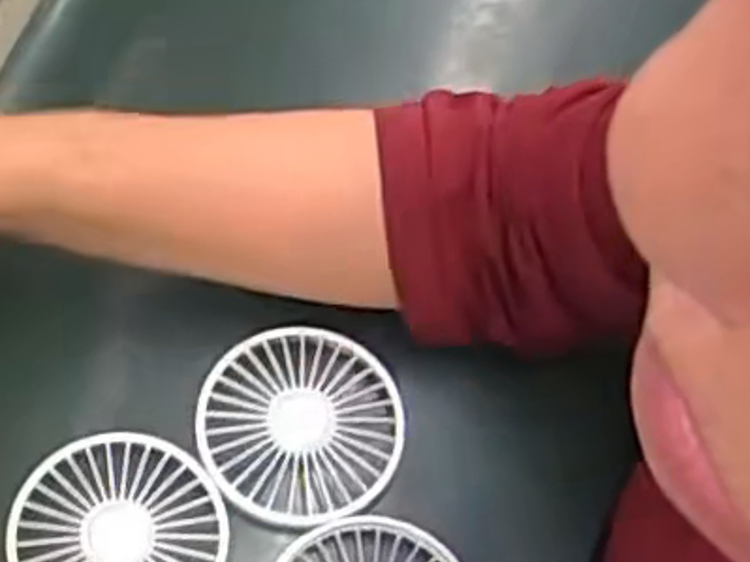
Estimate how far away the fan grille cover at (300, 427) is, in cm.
47.1
